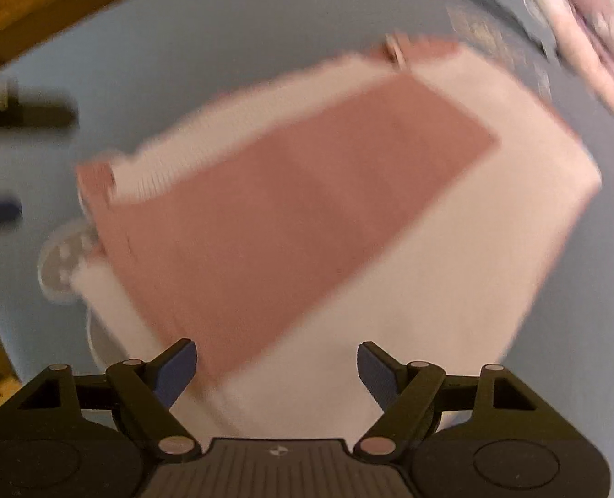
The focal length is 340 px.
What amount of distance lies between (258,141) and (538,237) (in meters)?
0.248

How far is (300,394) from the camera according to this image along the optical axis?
0.174m

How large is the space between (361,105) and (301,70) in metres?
0.080

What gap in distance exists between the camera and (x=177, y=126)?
254 millimetres

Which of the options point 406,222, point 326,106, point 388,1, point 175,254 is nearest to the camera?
point 175,254

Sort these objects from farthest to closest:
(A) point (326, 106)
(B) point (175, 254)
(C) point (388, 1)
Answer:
(C) point (388, 1), (A) point (326, 106), (B) point (175, 254)

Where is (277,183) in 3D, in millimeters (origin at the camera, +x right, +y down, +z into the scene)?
(-19, -44, 226)

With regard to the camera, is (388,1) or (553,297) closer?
(553,297)

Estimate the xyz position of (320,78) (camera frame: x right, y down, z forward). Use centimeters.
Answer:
(1.5, -15.5, 28.4)

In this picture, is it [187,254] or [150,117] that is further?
[150,117]

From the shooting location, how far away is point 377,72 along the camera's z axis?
300 millimetres

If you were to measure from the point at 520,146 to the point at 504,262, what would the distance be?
0.146 m

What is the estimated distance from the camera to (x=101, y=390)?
0.074 metres

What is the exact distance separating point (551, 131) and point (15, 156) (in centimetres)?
58.4

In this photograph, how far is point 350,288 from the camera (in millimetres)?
203

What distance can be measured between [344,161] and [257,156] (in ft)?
0.204

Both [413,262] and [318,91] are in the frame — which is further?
[318,91]

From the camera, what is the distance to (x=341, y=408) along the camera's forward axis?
0.567 feet

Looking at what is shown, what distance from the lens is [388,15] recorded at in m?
0.402

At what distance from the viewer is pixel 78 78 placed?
267mm

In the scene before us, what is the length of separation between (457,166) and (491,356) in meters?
0.151

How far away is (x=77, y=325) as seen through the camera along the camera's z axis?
0.177 metres

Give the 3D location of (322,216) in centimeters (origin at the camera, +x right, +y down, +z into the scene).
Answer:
(1.0, -2.1, 22.1)
